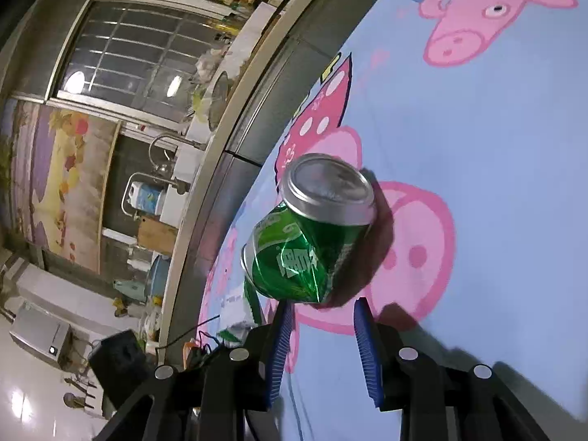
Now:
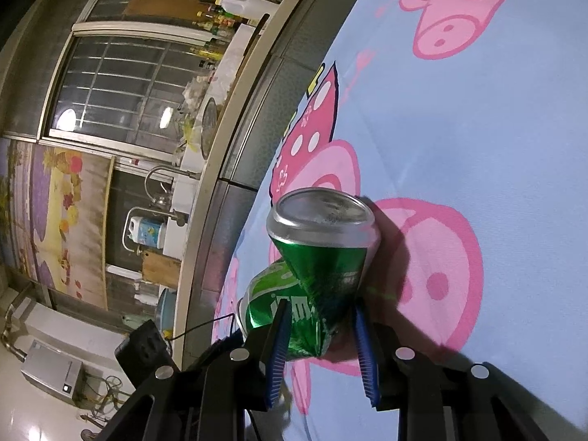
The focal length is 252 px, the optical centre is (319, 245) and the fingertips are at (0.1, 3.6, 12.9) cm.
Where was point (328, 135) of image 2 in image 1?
[337, 121]
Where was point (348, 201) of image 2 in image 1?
[355, 178]
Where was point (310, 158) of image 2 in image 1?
[317, 140]
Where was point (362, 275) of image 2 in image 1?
[357, 246]
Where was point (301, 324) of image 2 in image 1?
[303, 276]
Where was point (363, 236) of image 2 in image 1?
[363, 215]
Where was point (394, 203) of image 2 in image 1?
[389, 185]
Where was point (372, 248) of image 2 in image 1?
[368, 224]
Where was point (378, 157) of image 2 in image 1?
[380, 146]
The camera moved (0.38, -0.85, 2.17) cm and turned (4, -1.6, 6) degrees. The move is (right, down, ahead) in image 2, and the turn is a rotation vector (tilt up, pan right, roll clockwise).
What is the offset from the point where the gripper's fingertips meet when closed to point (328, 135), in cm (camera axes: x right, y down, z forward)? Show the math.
Match in image 1: (337, 121)
Lens distortion: small
Without the rotation = (337, 121) rotated by (-4, 1.6, -6) degrees = (332, 140)
Disparity in y = 140 - 135 = 5 px, too small to triangulate
Depth by eye ≈ 21.5 cm
Right of the camera ≈ 0.9 cm
Down from the camera ≈ -10.1 cm
Offset = (right, down, depth) - fingertips = (0.9, -10.1, 21.5) - (0.1, 3.6, 12.9) = (0.8, -13.7, 8.6) cm
Is that point where the fingertips would close? no
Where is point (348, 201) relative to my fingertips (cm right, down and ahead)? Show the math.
Match in image 1: (355, 178)
Lens distortion: small
Without the rotation = (355, 178) rotated by (-4, 1.6, -6) degrees = (355, 193)
Disparity in y = 193 - 201 = -8 px, too small to triangulate
Depth by eye ≈ 13.1 cm
Right of the camera = (x - centre x) × depth / focal length = (348 - 319) × 13.1 / 252 = 1.5 cm
Down from the camera = (y - centre y) × depth / focal length = (201 - 245) × 13.1 / 252 = -2.3 cm
Offset = (right, down, depth) - fingertips = (1.5, -2.3, 13.1) - (0.1, 3.6, 12.9) = (1.4, -5.9, 0.2) cm
Is that point where the fingertips would close? no
